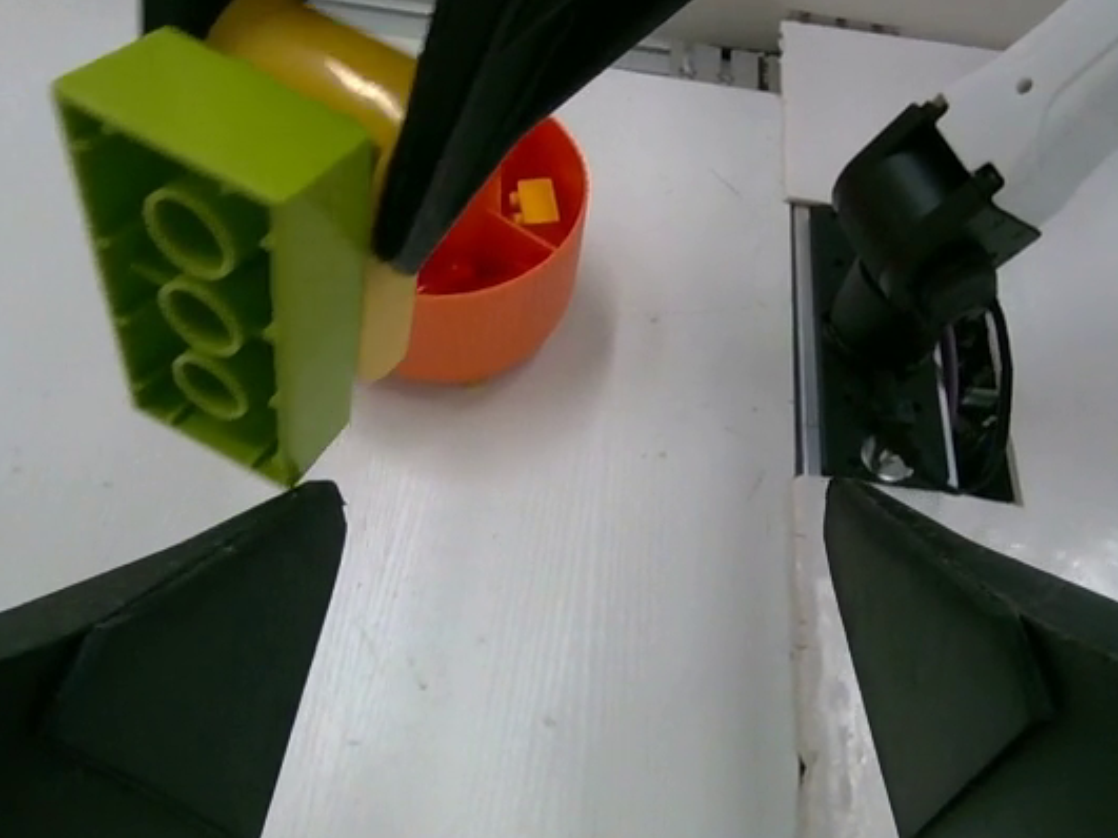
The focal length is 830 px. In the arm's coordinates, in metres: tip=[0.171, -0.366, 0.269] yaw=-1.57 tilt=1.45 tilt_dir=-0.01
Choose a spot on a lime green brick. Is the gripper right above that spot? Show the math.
Lime green brick: pixel (226, 186)
Going straight down, the gripper lands at: (548, 750)
Error right in the picture ≈ -0.047 m
Error up in the picture ≈ 0.012 m
Picture right, in the arm's axes = (cos(yaw), sin(yaw)) = (cos(-1.57), sin(-1.57)) = (0.001, -1.000)
Picture up, in the arm's axes = (-sin(yaw), cos(yaw)) = (1.000, 0.001)
Move = error right * picture right + error up * picture up = -0.047 * (0.001, -1.000) + 0.012 * (1.000, 0.001) = (0.012, 0.047) m
Goal = tip + move = (0.171, -0.366) + (0.012, 0.047) = (0.183, -0.319) m
Distance to move = sqrt(0.012^2 + 0.047^2) = 0.049 m
Lined up (within 0.02 m)? 0.049 >= 0.02, so no
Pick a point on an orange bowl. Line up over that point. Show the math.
Orange bowl: pixel (497, 285)
Going straight down, the gripper lands at: (548, 750)
Error right in the picture ≈ -0.032 m
Error up in the picture ≈ 0.181 m
Picture right, in the arm's axes = (cos(yaw), sin(yaw)) = (cos(-1.57), sin(-1.57)) = (0.001, -1.000)
Picture up, in the arm's axes = (-sin(yaw), cos(yaw)) = (1.000, 0.001)
Move = error right * picture right + error up * picture up = -0.032 * (0.001, -1.000) + 0.181 * (1.000, 0.001) = (0.181, 0.032) m
Goal = tip + move = (0.171, -0.366) + (0.181, 0.032) = (0.352, -0.334) m
Distance to move = sqrt(0.181^2 + 0.032^2) = 0.184 m
Lined up before moving (within 0.02 m)? 0.184 >= 0.02, so no
